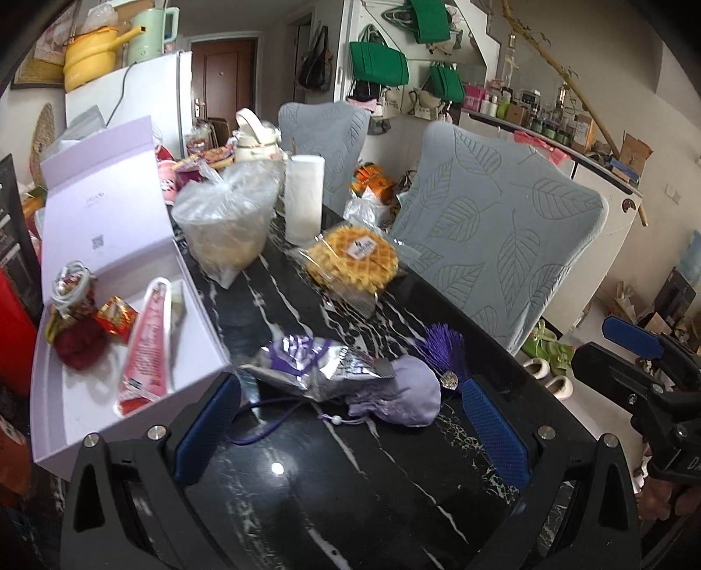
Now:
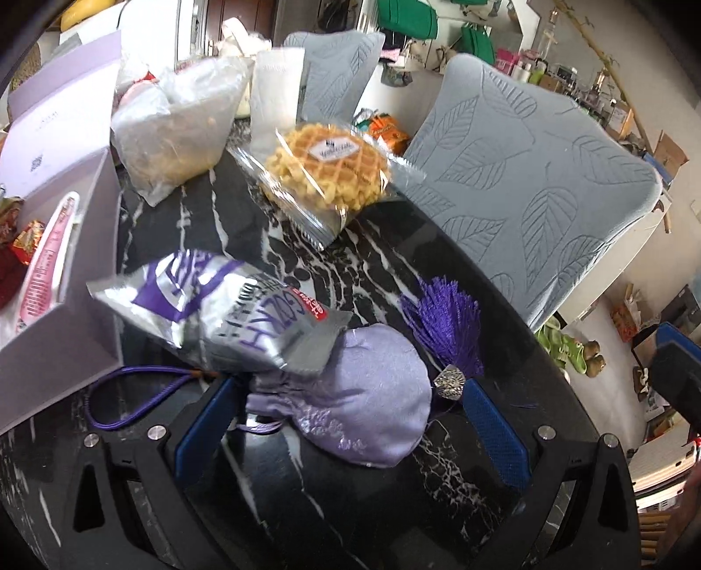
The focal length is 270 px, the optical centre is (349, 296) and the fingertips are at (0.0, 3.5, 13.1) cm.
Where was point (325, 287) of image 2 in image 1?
[370, 339]
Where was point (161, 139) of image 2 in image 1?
[229, 238]
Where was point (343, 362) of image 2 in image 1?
[396, 376]
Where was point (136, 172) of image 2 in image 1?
[206, 260]
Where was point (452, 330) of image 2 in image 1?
[447, 353]
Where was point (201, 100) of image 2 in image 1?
[256, 206]
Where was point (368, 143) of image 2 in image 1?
[379, 237]
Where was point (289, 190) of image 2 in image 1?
[337, 280]
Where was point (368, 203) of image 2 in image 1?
[388, 283]
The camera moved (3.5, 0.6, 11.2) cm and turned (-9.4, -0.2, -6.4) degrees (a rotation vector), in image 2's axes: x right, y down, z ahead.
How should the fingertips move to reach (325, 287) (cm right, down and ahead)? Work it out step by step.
Same point in image 1: (370, 339)
Lens distortion: small
With the camera's turn undone = (370, 339) rotated by (9.4, 0.2, 6.4) degrees = (368, 297)
Shift in x = 368 - 325 = 43 px
Pixels from centre = 368 - 349 = 19 px
Depth = (focal length * move right - pixels from centre * move ahead) / shift = (270 * 3.5 - 19 * 11.2) / 43 = (945 - 212.8) / 43 = 732.2 / 43 = 17.0 cm
Right of the camera = (x - centre x) * depth / focal length = (325 - 349) * 17.0 / 270 = -1.5 cm
Down from the camera = (y - centre y) * depth / focal length = (287 - 296) * 17.0 / 270 = -0.6 cm
Offset = (right, down, depth) - fingertips = (-1.5, -0.6, 17.0) - (0.0, 3.5, 13.1) = (-1.5, -4.1, 3.9) cm
Between the fingers? no
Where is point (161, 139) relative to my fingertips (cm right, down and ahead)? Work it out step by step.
Same point in image 1: (229, 238)
Lens distortion: too large to triangulate
Depth by eye ≈ 16.1 cm
Right of the camera ≈ -16.4 cm
Down from the camera ≈ -13.7 cm
Offset = (right, down, depth) - fingertips = (-16.4, -13.7, 16.1) - (0.0, 3.5, 13.1) = (-16.4, -17.2, 3.0) cm
Between the fingers? no
